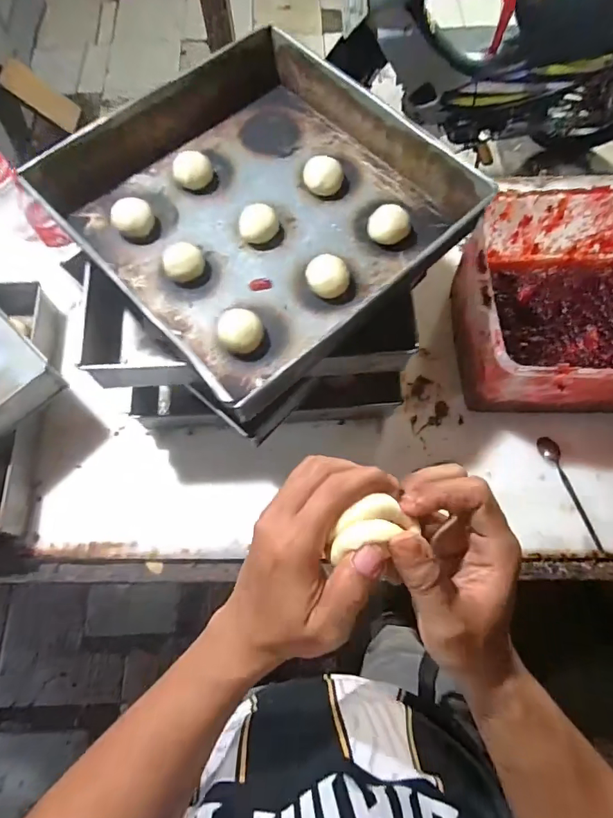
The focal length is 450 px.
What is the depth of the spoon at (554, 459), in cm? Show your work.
Opposite edges: (538, 438), (605, 551)
Physical size across the line of sight ≈ 19.5 cm
Size in pixels = √((605 - 538)² + (551 - 438)²) = 131 px
Distance from the camera = focal length × physical size / size in pixels = 450 × 19.5 / 131 = 67.0 cm
